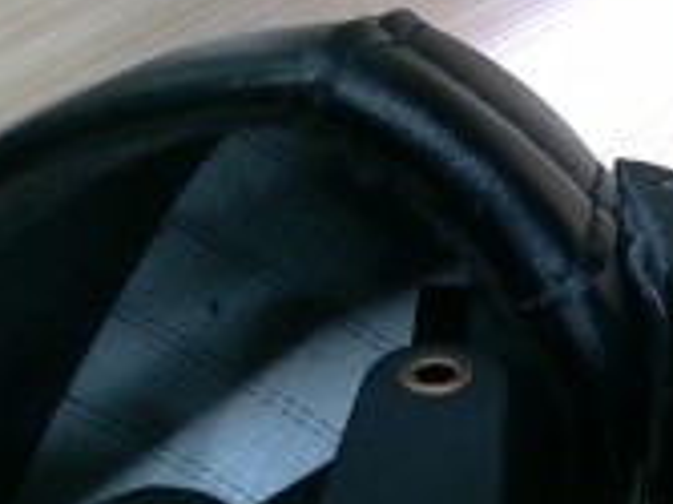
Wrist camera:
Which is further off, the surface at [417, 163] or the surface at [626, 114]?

the surface at [626, 114]

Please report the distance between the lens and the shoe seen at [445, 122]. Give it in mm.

approx. 84 mm

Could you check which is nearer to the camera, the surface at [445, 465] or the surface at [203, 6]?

the surface at [445, 465]

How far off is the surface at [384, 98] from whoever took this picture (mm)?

approx. 86 mm

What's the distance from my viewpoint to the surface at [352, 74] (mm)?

approx. 87 mm

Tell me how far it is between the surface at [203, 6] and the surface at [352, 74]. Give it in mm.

approx. 135 mm

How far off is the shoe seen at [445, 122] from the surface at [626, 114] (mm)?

approx. 128 mm

